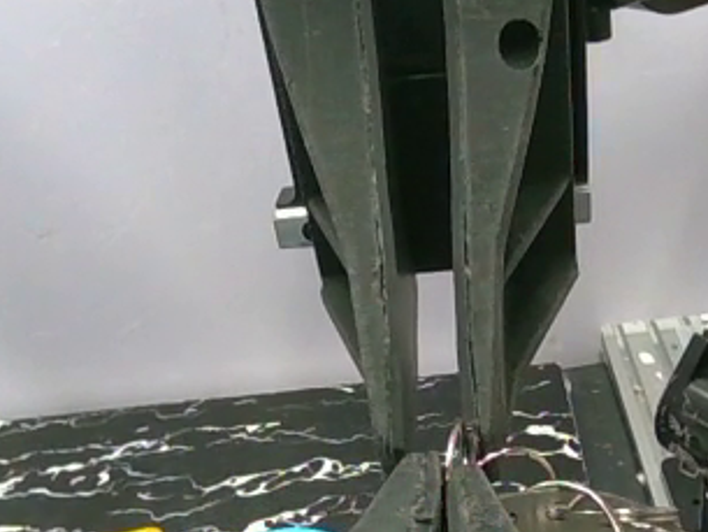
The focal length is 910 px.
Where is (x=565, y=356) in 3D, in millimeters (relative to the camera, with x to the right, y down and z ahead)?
(187, 80, 790)

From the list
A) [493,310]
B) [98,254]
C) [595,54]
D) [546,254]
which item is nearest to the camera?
[493,310]

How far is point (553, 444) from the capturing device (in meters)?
0.649

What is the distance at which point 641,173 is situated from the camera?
0.714m

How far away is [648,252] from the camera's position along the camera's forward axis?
29.28 inches

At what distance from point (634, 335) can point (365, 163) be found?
643mm

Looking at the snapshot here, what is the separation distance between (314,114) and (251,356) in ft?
2.073

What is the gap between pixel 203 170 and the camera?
0.726 m

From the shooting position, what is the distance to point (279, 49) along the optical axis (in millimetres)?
179

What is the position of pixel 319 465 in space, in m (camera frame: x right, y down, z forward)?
(-0.026, 0.149, 0.675)

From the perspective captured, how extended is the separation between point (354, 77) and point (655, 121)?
571 mm

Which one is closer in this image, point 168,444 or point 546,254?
point 546,254

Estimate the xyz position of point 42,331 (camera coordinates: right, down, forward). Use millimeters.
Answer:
(-264, 57, 806)

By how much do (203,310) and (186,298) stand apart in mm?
16

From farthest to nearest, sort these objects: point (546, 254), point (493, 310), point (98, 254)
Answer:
point (98, 254), point (546, 254), point (493, 310)

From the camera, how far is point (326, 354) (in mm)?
786

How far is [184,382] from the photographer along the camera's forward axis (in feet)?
2.668

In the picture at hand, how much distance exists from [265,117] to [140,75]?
93 millimetres

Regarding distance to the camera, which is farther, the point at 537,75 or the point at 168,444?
the point at 168,444

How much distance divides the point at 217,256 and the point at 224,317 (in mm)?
55

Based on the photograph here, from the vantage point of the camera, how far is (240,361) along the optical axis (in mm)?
797

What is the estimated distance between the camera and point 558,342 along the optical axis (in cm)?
78.6

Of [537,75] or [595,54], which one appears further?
[595,54]
